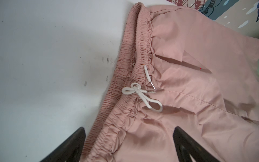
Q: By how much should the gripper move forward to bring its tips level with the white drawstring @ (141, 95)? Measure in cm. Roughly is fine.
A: 8 centimetres more.
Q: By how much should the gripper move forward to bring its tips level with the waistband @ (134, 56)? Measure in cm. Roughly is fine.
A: 13 centimetres more.
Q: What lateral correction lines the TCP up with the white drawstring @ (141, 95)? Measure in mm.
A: Looks like 25 millimetres to the right.
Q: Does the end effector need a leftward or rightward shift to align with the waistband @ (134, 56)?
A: Hmm, right.
